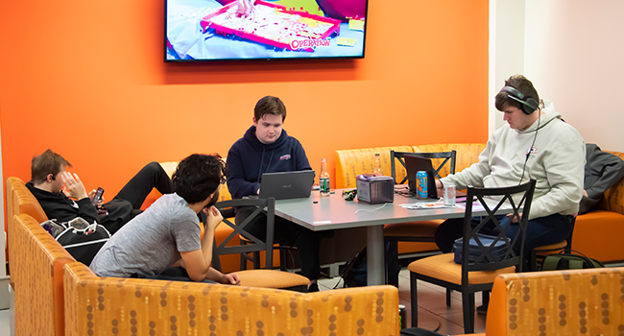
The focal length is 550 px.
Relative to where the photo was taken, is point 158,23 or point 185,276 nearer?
point 185,276

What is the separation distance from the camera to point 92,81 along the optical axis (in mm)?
4426

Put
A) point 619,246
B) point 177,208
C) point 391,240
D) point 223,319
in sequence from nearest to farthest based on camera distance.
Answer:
point 223,319 < point 177,208 < point 391,240 < point 619,246

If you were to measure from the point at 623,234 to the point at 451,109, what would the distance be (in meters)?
1.99

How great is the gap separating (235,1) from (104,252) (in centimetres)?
300

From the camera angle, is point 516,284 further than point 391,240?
No

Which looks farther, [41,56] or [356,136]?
[356,136]

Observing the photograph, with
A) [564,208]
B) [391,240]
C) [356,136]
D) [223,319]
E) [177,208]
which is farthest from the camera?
[356,136]

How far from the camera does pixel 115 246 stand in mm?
2191

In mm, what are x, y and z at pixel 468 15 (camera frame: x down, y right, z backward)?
(-1540, 1589, -5574)

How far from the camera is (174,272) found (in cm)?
249

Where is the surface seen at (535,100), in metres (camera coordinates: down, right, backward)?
(-0.39, 1.30, -3.21)

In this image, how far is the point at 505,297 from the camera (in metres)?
1.60

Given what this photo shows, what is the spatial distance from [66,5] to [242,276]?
2.86m

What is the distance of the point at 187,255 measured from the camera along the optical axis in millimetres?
2172

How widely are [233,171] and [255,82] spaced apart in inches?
56.4

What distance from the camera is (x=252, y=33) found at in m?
4.76

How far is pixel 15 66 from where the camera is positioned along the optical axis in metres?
4.20

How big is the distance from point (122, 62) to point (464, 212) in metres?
3.06

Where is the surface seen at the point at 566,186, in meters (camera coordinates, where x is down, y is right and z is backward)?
(0.10, 1.41, -3.04)

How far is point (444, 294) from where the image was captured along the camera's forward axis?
154 inches

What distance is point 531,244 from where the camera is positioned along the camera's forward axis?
3061 millimetres

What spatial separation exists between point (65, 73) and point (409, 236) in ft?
9.64
